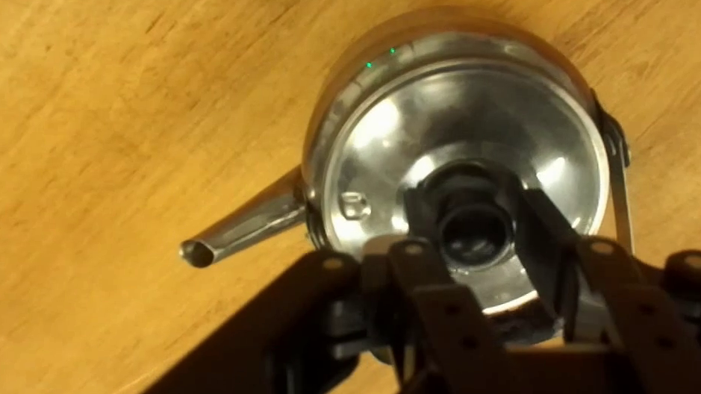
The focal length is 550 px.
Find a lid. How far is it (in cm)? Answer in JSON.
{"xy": [469, 108], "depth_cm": 16.8}
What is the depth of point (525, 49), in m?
0.172
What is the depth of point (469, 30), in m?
0.173
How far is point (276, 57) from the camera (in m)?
0.238
